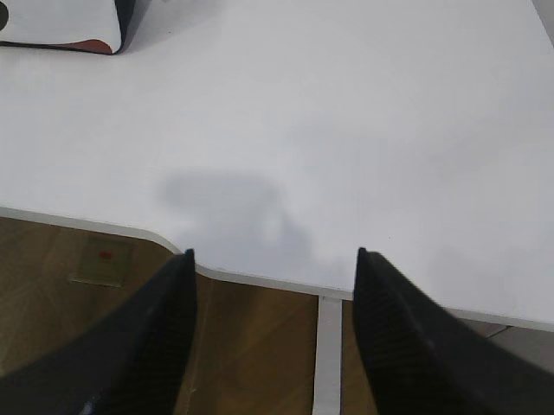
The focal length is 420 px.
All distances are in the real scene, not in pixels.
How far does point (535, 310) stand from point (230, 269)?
0.267 m

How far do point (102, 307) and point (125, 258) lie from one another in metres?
0.143

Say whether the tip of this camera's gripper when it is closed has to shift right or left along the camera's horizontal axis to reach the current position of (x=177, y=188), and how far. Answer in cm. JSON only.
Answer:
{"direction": "left", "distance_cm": 8.8}

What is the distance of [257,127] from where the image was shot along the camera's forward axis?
0.430 metres

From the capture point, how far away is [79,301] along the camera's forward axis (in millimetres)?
1110

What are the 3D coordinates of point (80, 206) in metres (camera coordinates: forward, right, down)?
(0.351, -0.163, 0.012)

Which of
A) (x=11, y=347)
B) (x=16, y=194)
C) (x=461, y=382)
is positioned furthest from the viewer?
(x=11, y=347)

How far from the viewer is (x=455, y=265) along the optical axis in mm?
383

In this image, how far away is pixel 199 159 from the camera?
1.299 ft

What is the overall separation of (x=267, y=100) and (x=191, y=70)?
0.088m

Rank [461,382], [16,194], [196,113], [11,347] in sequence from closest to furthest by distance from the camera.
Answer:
[461,382] < [16,194] < [196,113] < [11,347]

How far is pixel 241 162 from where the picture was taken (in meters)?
0.403

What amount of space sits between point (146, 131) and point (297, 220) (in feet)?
0.543

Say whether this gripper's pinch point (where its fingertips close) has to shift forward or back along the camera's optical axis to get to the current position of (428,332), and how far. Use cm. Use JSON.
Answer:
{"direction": "back", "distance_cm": 4.2}

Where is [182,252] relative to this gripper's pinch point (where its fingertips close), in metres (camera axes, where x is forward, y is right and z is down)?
(0.224, -0.078, 0.023)

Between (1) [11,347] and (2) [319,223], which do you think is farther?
(1) [11,347]

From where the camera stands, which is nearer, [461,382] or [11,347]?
[461,382]

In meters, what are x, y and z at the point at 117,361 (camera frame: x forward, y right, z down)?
(0.069, -0.026, 0.027)

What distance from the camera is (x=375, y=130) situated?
17.97 inches

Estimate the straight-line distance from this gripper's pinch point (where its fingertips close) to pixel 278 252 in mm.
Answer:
240

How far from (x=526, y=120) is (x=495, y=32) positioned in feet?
0.550

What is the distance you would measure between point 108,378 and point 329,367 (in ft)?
3.804

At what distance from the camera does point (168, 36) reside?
18.77 inches

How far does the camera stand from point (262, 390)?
3.565 ft

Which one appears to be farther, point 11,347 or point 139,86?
point 11,347

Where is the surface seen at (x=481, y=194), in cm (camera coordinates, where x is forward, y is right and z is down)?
(43.4, 20.6, 0.2)

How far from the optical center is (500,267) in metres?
0.390
